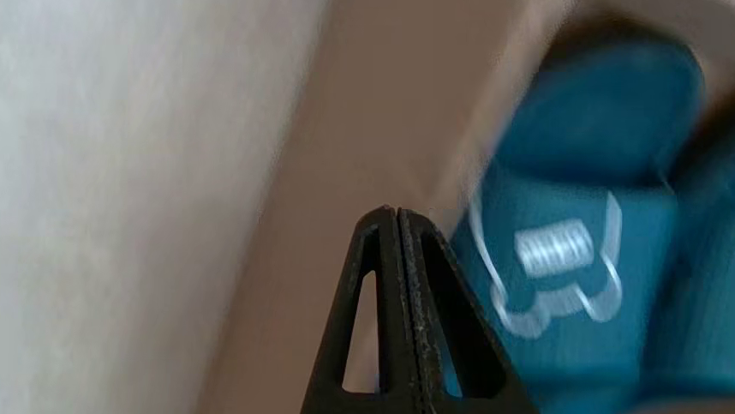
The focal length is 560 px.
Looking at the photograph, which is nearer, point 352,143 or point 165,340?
point 352,143

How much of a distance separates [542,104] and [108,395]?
0.260 m

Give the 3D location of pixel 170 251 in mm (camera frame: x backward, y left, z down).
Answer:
(-260, 94, 21)

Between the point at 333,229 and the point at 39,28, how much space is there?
12.6 centimetres

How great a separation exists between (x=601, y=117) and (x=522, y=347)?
99mm

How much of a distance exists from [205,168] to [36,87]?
71 millimetres

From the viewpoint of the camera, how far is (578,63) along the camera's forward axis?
219 mm

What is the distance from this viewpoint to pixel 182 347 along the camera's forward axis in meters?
0.289

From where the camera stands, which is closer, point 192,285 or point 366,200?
point 366,200

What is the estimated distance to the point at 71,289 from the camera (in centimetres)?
25.0

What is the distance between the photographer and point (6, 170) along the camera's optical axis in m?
0.216

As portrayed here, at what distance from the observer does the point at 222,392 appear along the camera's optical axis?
27.6 centimetres

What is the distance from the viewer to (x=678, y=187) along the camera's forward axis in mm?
279

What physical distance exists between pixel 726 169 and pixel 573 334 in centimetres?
11.9

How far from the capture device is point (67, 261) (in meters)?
0.243

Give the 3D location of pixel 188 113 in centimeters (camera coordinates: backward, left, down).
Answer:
(-23.1, 7.5, -3.8)

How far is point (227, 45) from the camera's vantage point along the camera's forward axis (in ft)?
0.733

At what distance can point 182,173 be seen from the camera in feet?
0.799

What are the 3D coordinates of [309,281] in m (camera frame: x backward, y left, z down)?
(-0.204, 0.022, 0.028)

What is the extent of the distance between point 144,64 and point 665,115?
0.214 metres
